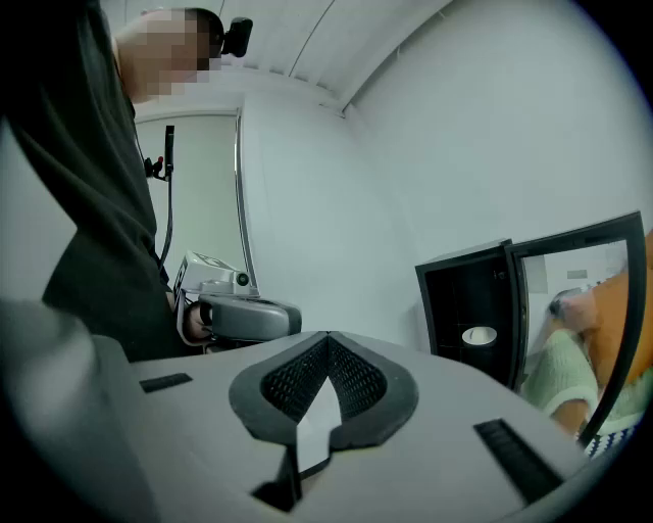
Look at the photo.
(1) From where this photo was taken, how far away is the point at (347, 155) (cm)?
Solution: 114.4 centimetres
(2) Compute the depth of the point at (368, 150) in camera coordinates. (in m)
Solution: 1.260 metres
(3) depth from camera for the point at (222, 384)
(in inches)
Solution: 1.7 inches
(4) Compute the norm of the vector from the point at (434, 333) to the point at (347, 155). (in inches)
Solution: 53.1 inches
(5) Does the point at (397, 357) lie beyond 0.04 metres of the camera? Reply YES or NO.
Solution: YES
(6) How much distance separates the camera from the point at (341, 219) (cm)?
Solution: 92.5 centimetres
